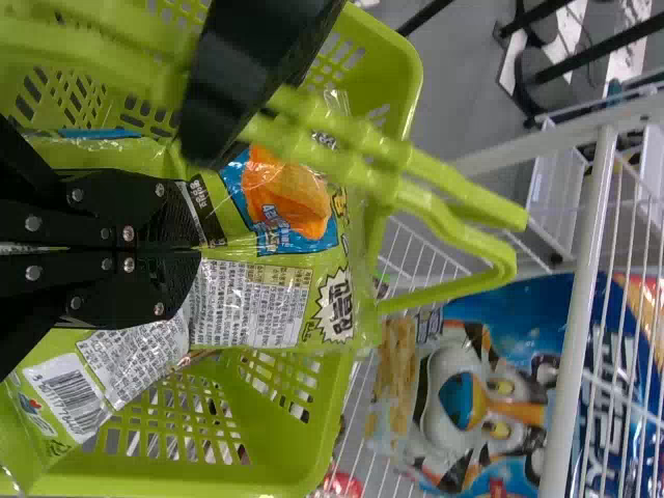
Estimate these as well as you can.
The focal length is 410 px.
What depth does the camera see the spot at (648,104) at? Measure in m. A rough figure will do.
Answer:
I'd say 0.27m.
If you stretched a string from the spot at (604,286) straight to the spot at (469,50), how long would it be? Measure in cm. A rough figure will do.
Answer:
That's roughly 171cm.
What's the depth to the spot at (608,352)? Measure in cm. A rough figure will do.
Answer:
That's 35cm.
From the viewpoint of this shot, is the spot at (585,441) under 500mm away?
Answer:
yes
